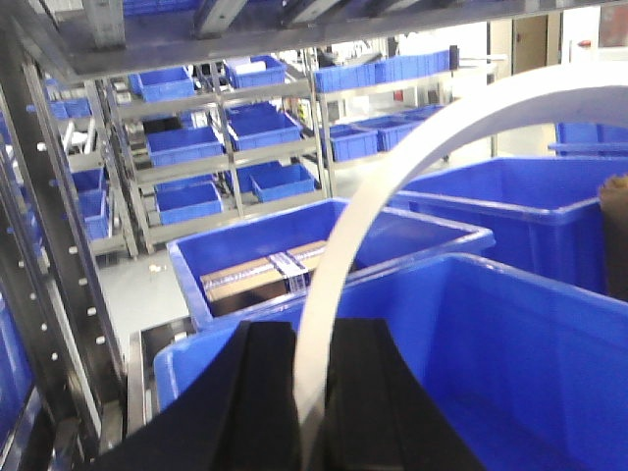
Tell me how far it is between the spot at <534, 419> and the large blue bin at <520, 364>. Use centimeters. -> ~5.2 centimetres
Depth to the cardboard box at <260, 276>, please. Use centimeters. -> ~86.0 centimetres
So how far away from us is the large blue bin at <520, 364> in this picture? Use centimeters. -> ~45.8 centimetres
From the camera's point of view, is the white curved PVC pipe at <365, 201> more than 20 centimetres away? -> No
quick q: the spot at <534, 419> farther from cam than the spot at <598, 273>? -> No
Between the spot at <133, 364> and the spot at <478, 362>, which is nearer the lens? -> The spot at <478, 362>
